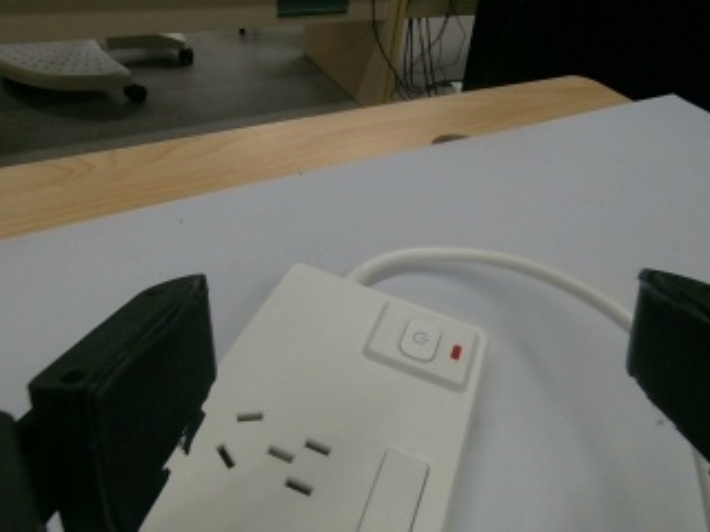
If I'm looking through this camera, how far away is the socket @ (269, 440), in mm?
145mm.
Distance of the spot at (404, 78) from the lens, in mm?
1643mm.
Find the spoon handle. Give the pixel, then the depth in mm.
Spoon handle not found.
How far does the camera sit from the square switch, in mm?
174mm.
